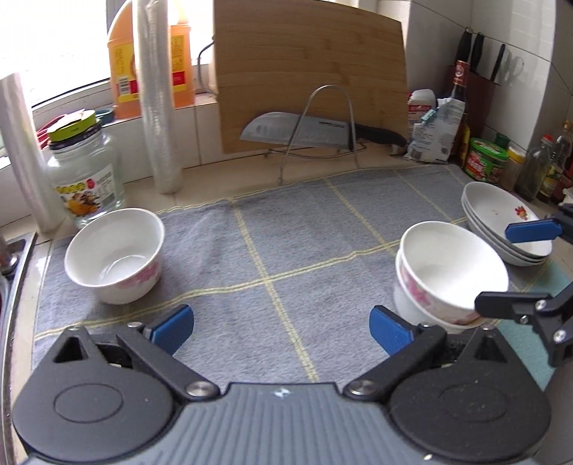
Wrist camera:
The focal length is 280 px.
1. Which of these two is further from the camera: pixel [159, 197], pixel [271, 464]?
Pixel [159, 197]
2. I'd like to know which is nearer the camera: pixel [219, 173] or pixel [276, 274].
Pixel [276, 274]
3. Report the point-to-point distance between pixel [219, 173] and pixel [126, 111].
19.1 centimetres
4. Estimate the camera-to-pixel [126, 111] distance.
35.1 centimetres
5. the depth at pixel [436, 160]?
51.8 centimetres
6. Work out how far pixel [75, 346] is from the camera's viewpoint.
7.0 centimetres
